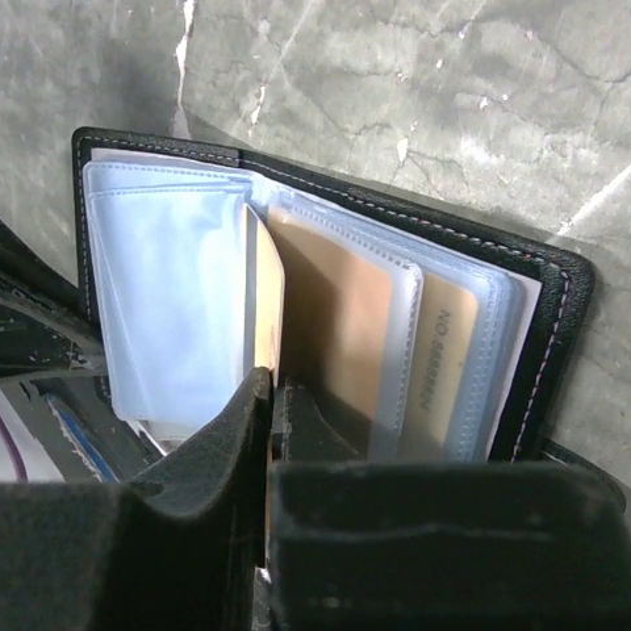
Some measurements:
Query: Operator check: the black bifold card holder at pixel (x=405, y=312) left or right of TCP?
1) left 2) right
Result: 2)
